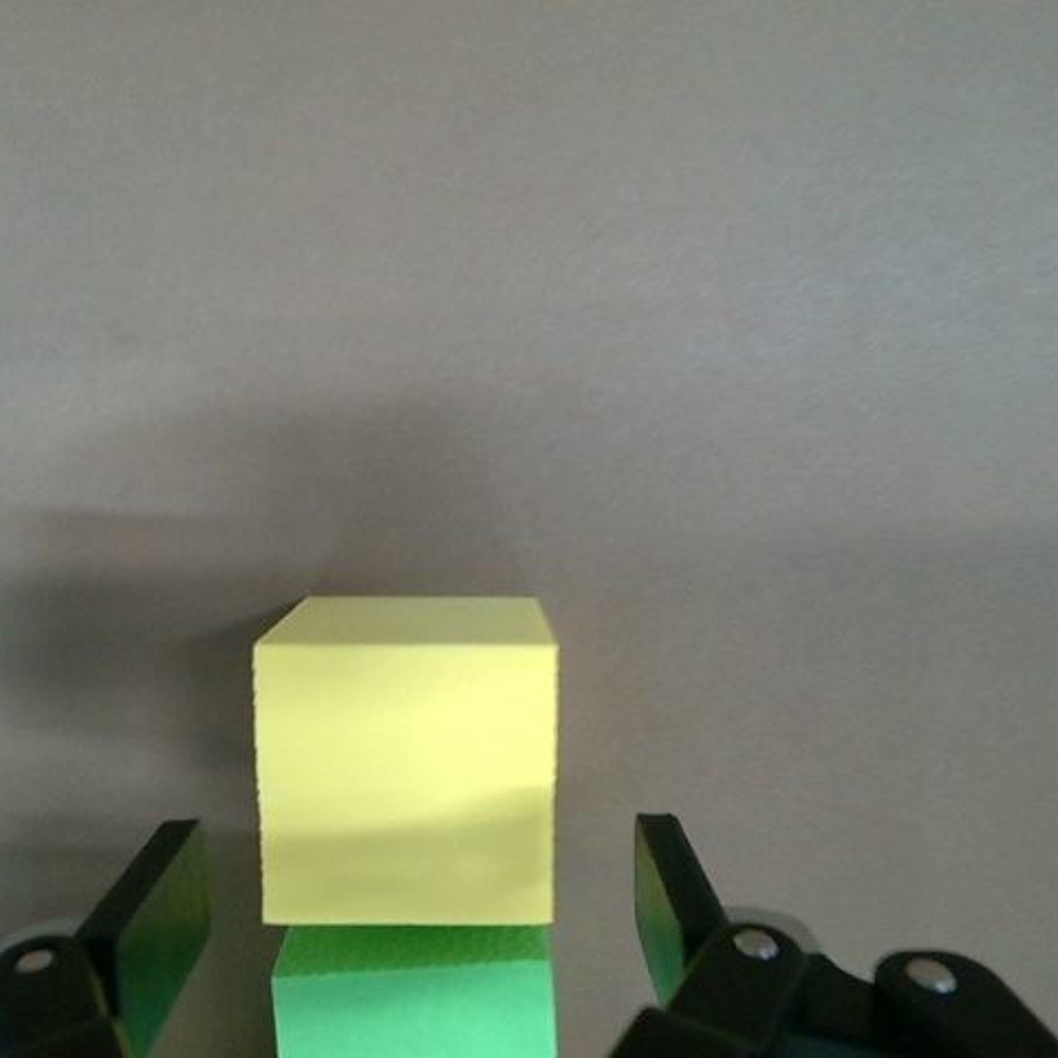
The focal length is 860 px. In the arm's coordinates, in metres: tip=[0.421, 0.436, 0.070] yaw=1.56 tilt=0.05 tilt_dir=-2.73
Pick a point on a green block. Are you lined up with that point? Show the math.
Green block: at (419, 992)
Going straight down, the gripper lands at: (425, 815)
Error right in the picture: about -0.002 m
Error up in the picture: about -0.041 m
Picture right, in the arm's axes = (cos(yaw), sin(yaw)) = (cos(1.56), sin(1.56)) = (0.011, 1.000)
Picture up, in the arm's axes = (-sin(yaw), cos(yaw)) = (-1.000, 0.011)
Move = error right * picture right + error up * picture up = -0.002 * (0.011, 1.000) + (-0.041) * (-1.000, 0.011) = (0.041, -0.002) m
New position = tip + move = (0.421, 0.436) + (0.041, -0.002) = (0.462, 0.434) m
Distance to move = sqrt(0.041^2 + (-0.002)^2) = 0.041 m
Lined up (within 0.02 m)? 0.041 >= 0.02, so no
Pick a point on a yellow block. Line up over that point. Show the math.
Yellow block: at (406, 750)
Going straight down, the gripper lands at: (425, 815)
Error right in the picture: about -0.003 m
Error up in the picture: about 0.014 m
Picture right, in the arm's axes = (cos(yaw), sin(yaw)) = (cos(1.56), sin(1.56)) = (0.011, 1.000)
Picture up, in the arm's axes = (-sin(yaw), cos(yaw)) = (-1.000, 0.011)
Move = error right * picture right + error up * picture up = -0.003 * (0.011, 1.000) + 0.014 * (-1.000, 0.011) = (-0.014, -0.003) m
New position = tip + move = (0.421, 0.436) + (-0.014, -0.003) = (0.407, 0.433) m
Distance to move = sqrt((-0.014)^2 + (-0.003)^2) = 0.014 m
Already lined up (within 0.02 m)? 0.014 < 0.02, so yes
